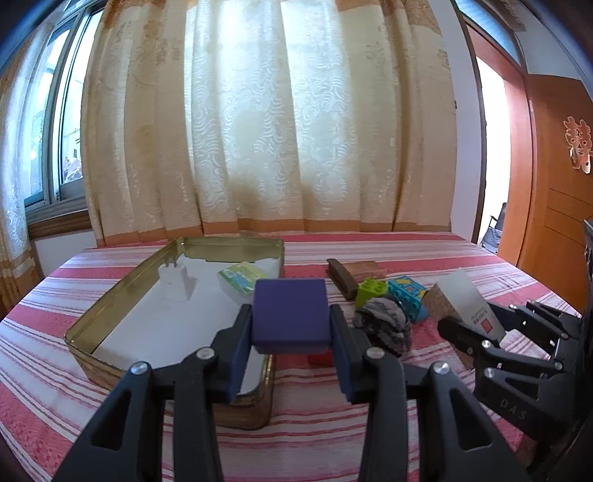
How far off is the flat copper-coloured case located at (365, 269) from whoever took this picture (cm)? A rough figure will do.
34 cm

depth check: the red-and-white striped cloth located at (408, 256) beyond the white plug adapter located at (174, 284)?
yes

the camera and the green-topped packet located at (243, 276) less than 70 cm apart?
yes

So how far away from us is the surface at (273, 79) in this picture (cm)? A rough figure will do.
38 cm

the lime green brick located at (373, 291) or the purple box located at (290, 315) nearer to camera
the purple box

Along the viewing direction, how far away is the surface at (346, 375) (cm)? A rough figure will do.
7 cm

